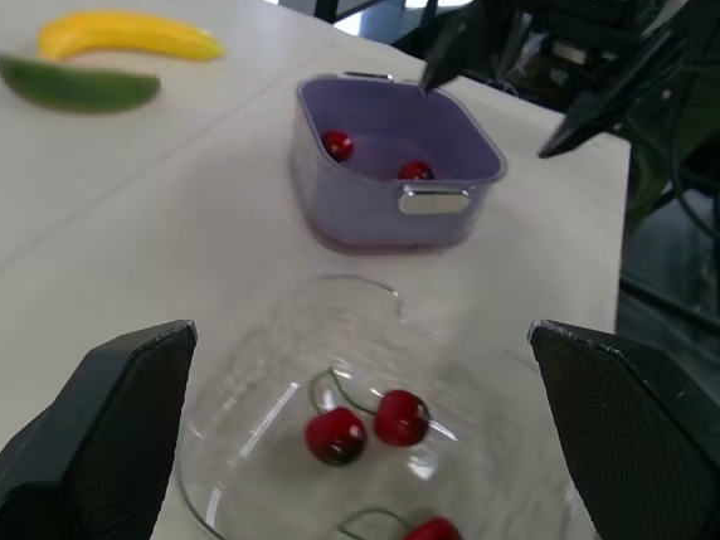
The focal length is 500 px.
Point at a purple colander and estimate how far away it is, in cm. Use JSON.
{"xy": [350, 205], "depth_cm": 33.8}
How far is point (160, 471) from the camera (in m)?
0.079
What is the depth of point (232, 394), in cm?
27.2
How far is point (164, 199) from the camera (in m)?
0.383
